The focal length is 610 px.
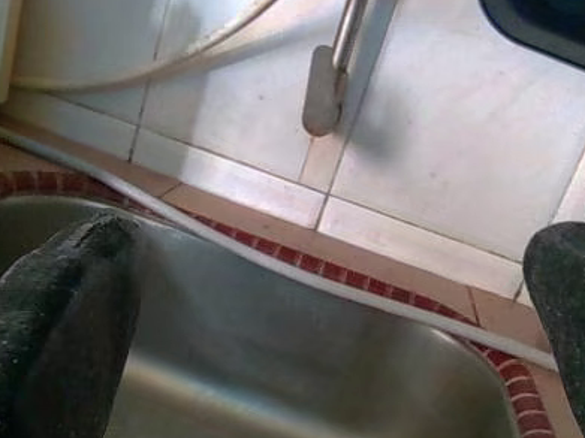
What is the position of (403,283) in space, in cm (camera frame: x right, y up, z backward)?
(9.3, -5.4, -51.5)

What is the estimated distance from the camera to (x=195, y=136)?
1.854 feet

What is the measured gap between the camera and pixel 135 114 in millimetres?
568

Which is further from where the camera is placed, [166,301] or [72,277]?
[166,301]

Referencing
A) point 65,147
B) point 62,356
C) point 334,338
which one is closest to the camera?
point 62,356

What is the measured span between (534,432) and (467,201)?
0.225 m

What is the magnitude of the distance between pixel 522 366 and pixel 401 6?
0.301 meters

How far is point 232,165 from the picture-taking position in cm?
56.7

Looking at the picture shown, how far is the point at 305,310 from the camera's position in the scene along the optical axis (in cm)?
49.1

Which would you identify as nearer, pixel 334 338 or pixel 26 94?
pixel 334 338

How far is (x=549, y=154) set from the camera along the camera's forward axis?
1.699 feet

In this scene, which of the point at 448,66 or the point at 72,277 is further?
the point at 448,66

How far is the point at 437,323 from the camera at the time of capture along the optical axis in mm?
460

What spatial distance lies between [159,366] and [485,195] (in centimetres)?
32.3

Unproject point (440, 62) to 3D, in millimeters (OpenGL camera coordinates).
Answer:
(125, 134, -510)

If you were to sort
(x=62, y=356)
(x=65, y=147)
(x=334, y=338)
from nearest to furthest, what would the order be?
1. (x=62, y=356)
2. (x=334, y=338)
3. (x=65, y=147)

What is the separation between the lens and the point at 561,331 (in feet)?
0.315

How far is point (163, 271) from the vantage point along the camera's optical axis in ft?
1.650

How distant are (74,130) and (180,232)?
0.179 meters

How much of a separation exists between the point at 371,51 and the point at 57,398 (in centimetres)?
48.8

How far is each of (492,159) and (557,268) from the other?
0.454 meters

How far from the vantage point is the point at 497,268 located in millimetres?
552

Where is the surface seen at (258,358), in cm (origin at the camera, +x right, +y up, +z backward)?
(-2.9, -11.7, -51.2)
